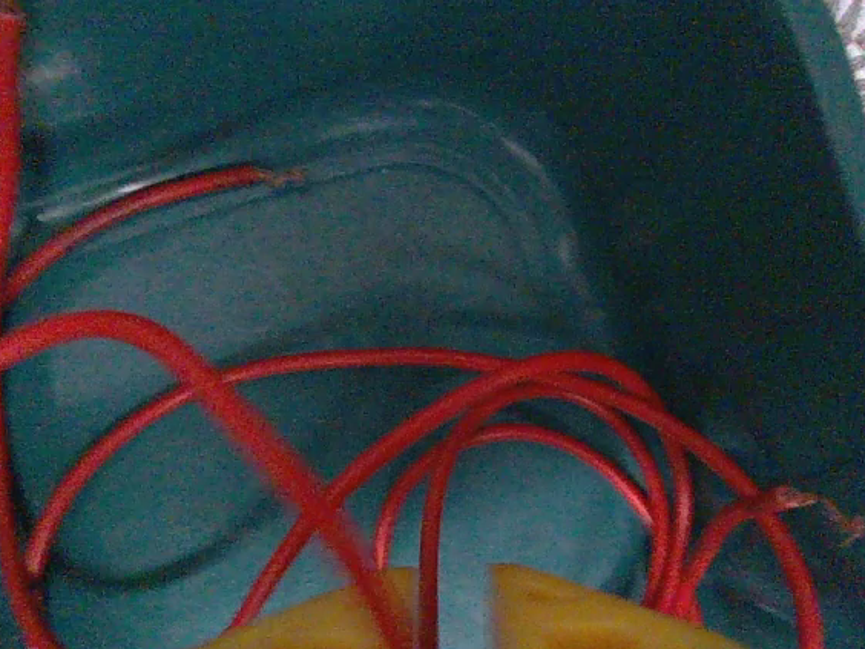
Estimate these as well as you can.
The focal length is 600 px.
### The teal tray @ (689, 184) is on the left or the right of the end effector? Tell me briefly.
Easy: right.

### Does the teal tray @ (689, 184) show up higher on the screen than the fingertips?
Yes.

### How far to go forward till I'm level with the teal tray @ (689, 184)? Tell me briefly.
The teal tray @ (689, 184) is 2.5 centimeters ahead.

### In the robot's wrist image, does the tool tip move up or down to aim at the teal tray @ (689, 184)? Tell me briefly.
Looks like up.

